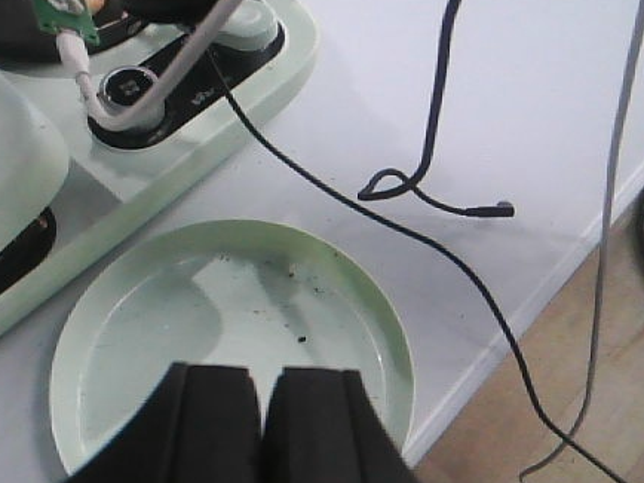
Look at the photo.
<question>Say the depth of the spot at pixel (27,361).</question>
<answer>Approximately 380 mm</answer>
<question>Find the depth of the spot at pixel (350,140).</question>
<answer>Approximately 483 mm</answer>
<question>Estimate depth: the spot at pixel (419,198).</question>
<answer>Approximately 465 mm</answer>
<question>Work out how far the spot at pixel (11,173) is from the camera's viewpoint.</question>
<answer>Approximately 294 mm</answer>
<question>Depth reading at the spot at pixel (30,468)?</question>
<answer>Approximately 353 mm</answer>
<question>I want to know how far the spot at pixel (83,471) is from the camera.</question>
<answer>Approximately 74 mm</answer>
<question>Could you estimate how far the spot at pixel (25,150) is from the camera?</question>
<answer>Approximately 297 mm</answer>
